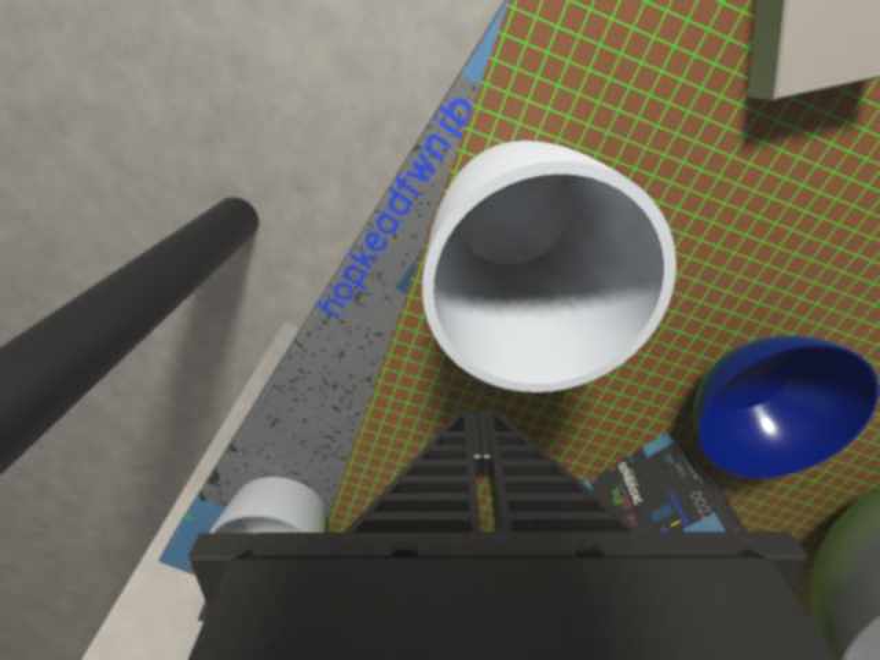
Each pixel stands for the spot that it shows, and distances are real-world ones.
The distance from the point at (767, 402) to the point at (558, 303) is 0.160 meters.
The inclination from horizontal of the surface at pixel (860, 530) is 60°.
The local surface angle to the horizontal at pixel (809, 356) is 49°.
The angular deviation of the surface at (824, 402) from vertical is 32°.
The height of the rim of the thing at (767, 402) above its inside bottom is 0.033 meters.
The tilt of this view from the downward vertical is 29°.
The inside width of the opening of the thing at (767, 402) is 0.079 meters.
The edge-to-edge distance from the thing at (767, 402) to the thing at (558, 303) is 0.087 meters.
